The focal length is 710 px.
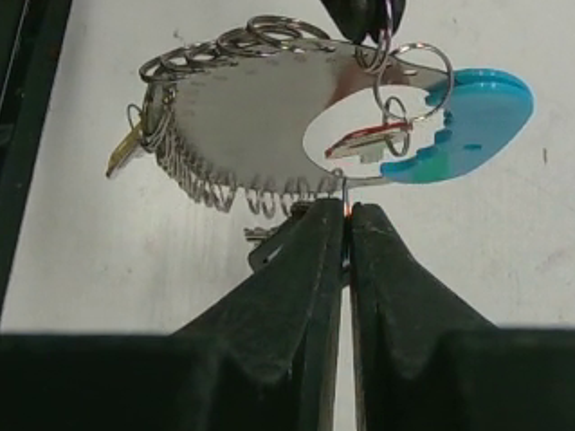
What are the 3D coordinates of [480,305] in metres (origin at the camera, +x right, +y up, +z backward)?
(0.127, -0.059, -0.468)

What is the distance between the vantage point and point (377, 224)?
12.7cm

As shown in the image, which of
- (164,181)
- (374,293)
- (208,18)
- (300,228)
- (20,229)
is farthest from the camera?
(208,18)

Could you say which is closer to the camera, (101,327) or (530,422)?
(530,422)

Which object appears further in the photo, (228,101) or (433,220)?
(433,220)

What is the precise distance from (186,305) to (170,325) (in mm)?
14

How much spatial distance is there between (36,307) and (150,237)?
0.224 feet

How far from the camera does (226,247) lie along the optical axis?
0.428m

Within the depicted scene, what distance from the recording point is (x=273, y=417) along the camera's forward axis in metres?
0.049

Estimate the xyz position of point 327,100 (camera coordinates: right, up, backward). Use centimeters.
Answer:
(1.0, 3.0, -18.1)

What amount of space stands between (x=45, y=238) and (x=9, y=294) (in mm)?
33

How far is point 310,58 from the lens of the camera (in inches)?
6.78

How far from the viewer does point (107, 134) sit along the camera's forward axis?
1.390 feet

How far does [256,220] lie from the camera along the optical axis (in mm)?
438

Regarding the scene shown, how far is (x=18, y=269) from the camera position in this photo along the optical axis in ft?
1.287

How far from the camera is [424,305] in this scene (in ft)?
0.293

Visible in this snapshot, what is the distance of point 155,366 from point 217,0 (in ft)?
1.511

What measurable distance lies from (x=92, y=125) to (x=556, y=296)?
1.069 ft

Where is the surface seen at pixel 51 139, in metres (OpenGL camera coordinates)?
(-0.133, 0.044, -0.414)

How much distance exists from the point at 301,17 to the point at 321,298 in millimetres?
417

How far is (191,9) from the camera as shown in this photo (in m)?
0.460

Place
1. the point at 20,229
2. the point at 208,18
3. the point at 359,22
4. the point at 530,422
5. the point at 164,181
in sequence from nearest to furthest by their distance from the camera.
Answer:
1. the point at 530,422
2. the point at 359,22
3. the point at 20,229
4. the point at 164,181
5. the point at 208,18

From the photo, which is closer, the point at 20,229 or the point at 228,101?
the point at 228,101
